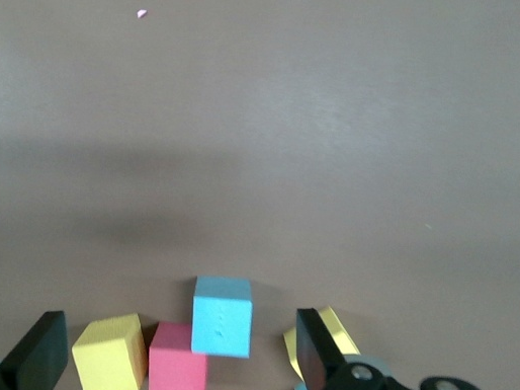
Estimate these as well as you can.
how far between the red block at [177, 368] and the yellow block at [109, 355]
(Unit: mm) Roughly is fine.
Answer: about 71 millimetres
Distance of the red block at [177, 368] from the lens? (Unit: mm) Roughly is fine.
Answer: about 399 millimetres
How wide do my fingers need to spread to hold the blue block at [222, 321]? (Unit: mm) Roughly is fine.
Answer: about 58 millimetres
